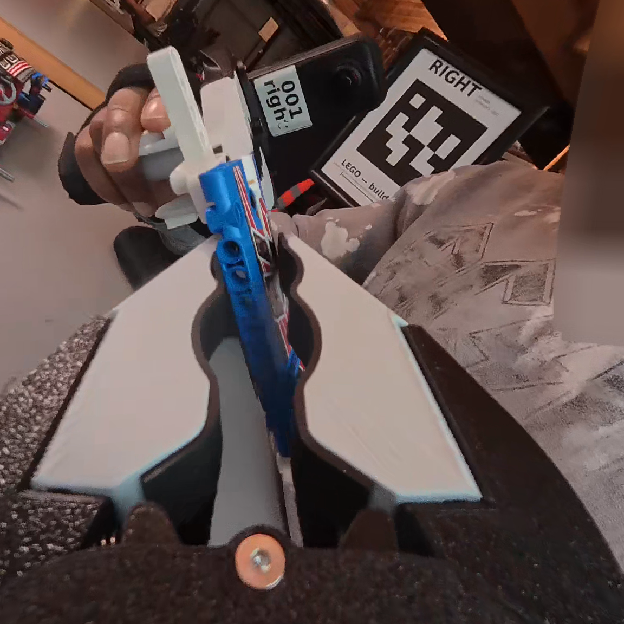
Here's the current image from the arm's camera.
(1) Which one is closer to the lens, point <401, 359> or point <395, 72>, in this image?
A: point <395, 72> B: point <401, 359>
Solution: B: point <401, 359>
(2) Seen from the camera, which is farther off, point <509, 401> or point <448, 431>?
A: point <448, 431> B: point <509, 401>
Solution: B: point <509, 401>
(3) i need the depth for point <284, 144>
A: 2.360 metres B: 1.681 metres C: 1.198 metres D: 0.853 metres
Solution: C: 1.198 metres
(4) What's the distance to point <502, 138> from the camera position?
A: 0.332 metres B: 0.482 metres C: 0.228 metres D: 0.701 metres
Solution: D: 0.701 metres
